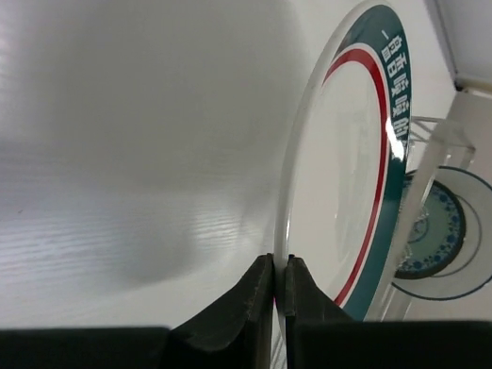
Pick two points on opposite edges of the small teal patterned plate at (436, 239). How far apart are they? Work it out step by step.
True size ~ 13.3 cm
Edge pixels: (418, 279), (455, 196)
Size in the image = sqrt((455 - 418)**2 + (279 - 196)**2) = 91 px
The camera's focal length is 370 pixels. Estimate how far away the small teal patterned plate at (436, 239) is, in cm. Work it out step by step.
Distance = focal length * true size / size in the image = 370 * 13.3 / 91 = 54.1 cm
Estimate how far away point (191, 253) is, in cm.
24.9
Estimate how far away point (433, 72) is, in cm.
61.1
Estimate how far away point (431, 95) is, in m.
0.66
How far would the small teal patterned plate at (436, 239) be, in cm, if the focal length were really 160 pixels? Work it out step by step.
Distance = focal length * true size / size in the image = 160 * 13.3 / 91 = 23.4 cm
